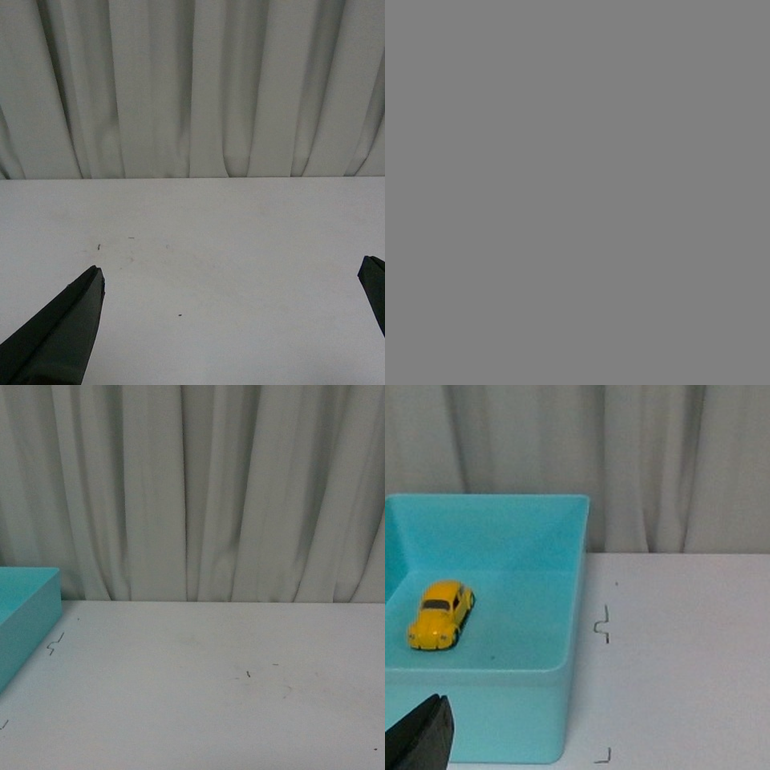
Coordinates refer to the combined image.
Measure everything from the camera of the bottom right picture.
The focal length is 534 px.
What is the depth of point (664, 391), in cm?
55.9
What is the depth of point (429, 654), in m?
0.519
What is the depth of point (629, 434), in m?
0.579
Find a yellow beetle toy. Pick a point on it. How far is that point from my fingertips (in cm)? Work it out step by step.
Where the fingertips would meet: at (656, 699), depth ≈ 10.2 cm
Yellow beetle toy: at (440, 614), depth ≈ 51.6 cm
Ahead = object depth − fingertip depth = 51.6 − 10.2 = 41.4 cm
Right of the fingertips ≈ -17.3 cm
Down from the fingertips ≈ 0.5 cm
Distance = √(ahead² + right² + down²) = √(41.4² + (-17.3)² + 0.5²) = 44.9 cm
